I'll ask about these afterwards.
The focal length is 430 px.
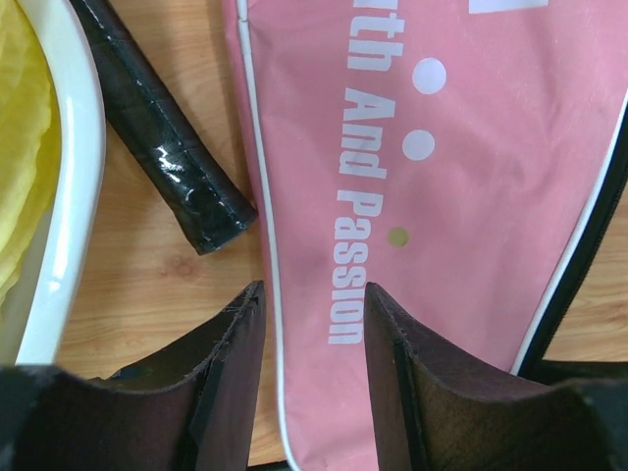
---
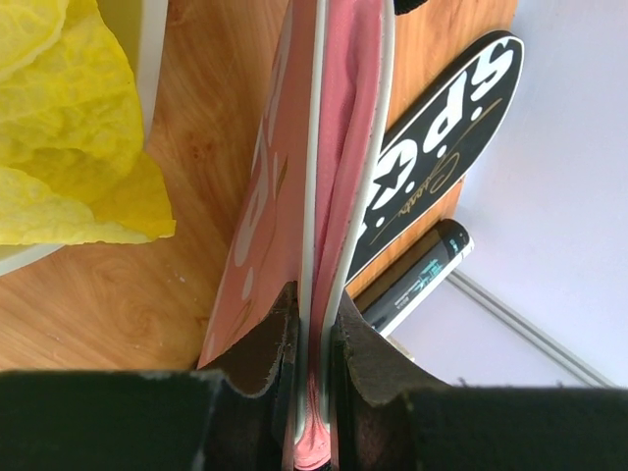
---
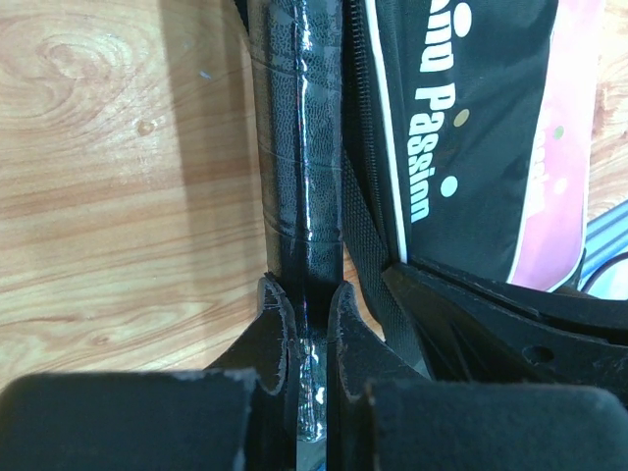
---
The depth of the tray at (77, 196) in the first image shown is 104mm.
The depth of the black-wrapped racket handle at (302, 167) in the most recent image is 126mm.
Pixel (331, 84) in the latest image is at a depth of 121mm.
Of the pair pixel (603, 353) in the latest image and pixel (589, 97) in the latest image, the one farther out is pixel (589, 97) in the latest image.
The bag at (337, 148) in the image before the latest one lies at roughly 115mm from the camera.
